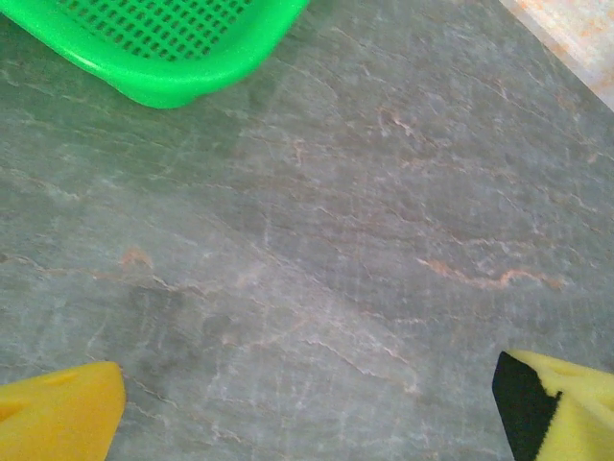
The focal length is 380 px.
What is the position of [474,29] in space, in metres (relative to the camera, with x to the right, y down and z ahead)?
(0.179, -0.210, 0.389)

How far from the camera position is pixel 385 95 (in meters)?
0.333

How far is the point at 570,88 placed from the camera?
0.431 metres

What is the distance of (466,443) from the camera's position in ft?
0.995

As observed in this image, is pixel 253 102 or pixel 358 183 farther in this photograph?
pixel 358 183

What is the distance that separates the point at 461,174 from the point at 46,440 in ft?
1.162

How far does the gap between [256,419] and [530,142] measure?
37.3 centimetres

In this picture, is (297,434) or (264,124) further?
(264,124)

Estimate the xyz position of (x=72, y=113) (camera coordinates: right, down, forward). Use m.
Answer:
(-0.148, -0.076, 0.241)

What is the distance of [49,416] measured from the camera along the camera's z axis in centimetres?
6.8

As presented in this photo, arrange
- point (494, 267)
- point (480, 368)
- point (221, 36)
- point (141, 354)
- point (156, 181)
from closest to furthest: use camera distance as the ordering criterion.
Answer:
point (141, 354) < point (156, 181) < point (221, 36) < point (480, 368) < point (494, 267)

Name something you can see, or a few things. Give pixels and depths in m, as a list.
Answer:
- green basket [173, 88]: 0.171 m

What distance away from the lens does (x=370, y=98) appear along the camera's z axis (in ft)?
1.073

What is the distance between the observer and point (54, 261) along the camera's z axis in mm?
224

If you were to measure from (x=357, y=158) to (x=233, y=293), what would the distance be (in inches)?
5.81

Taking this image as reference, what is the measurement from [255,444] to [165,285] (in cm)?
12.0

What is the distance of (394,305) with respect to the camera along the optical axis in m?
0.301

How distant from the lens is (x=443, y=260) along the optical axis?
326 mm
